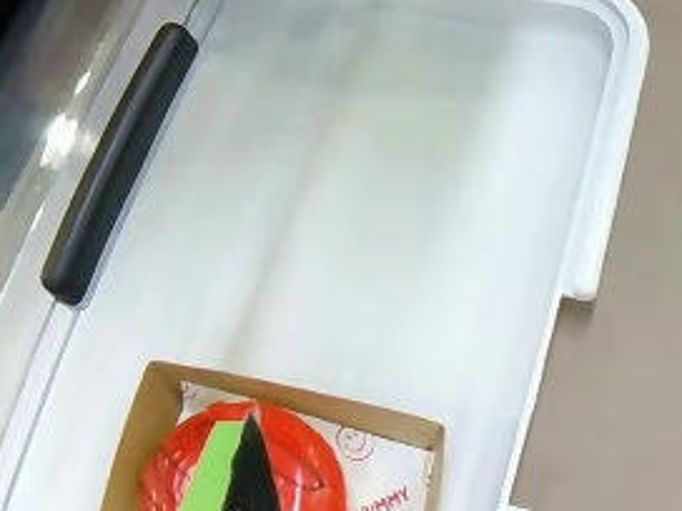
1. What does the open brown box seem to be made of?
Cardboard or stiff paper
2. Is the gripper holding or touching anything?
The green and black pointed piece, which may be part of the gripper, overlaps the red round item, but it's not clear whether it is touching or holding it.
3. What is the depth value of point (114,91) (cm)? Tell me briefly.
The estimated depth of point (114,91) from the camera is 51.6 centimetres.
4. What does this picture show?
A shiny red, round item sits in a lined brown box on a large white tray-like surface, with a green and black pointed piece in front of it.
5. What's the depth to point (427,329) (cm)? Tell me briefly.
From where the picture was taken, point (427,329) is about 43.1 centimetres away.
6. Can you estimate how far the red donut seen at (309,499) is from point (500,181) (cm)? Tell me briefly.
The distance separating point (500,181) and the red donut seen at (309,499) is roughly 18.5 centimetres.
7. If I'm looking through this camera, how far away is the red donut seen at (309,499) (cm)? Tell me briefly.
Looking through the camera, the red donut seen at (309,499) is about 37.6 centimetres away.
